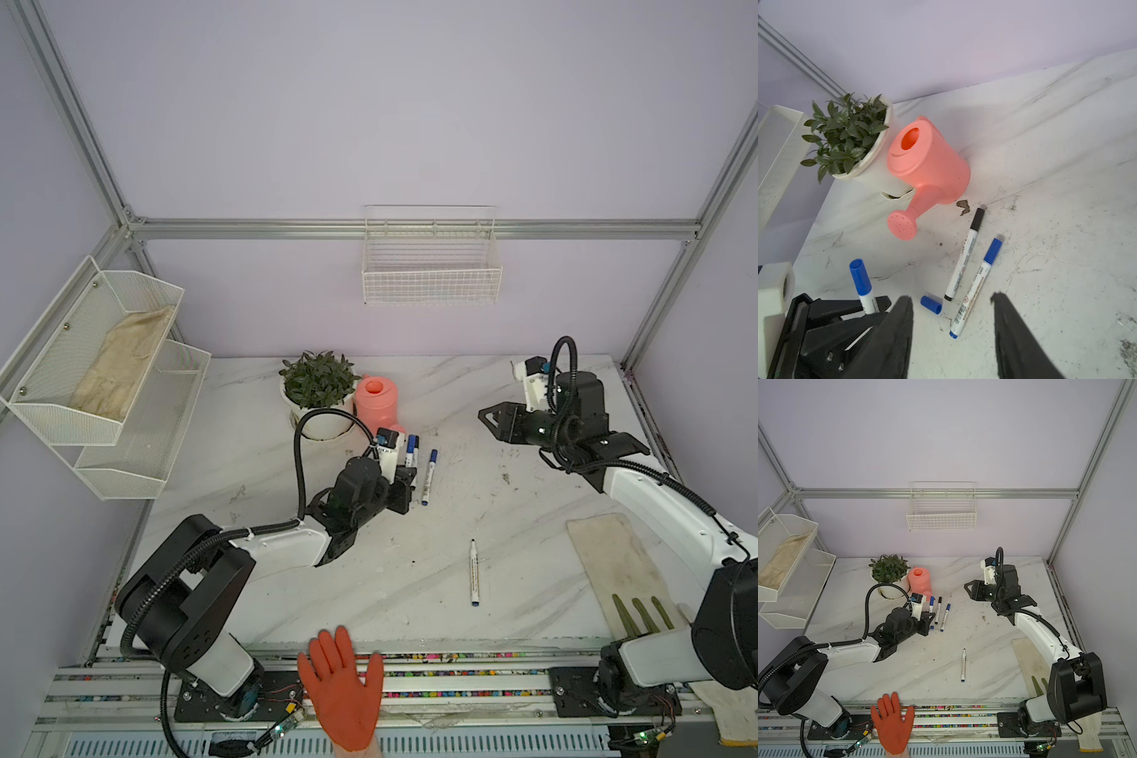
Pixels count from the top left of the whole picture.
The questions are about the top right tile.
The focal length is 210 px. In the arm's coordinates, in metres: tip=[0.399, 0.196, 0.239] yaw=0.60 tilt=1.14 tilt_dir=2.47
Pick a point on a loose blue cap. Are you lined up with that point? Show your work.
Loose blue cap: at (930, 304)
Going straight down, the gripper lands at: (1049, 320)
Gap right in the picture ≈ -0.164 m
Gap up in the picture ≈ 0.025 m
Picture right, in the arm's axes = (cos(yaw), sin(yaw)) = (cos(0.60), sin(0.60)) = (0.825, 0.565)
Picture up, in the arm's axes = (-sin(yaw), cos(yaw)) = (-0.565, 0.825)
Move = gap right × picture right + gap up × picture up = -0.164 × (0.825, 0.565) + 0.025 × (-0.565, 0.825) = (-0.149, -0.072) m
New position = tip + move = (0.399, 0.196) + (-0.149, -0.072) = (0.250, 0.124) m
Distance to move = √((-0.149)² + (-0.072)²) = 0.165 m
Lined up (within 0.02 m)? 0.165 ≥ 0.02, so no
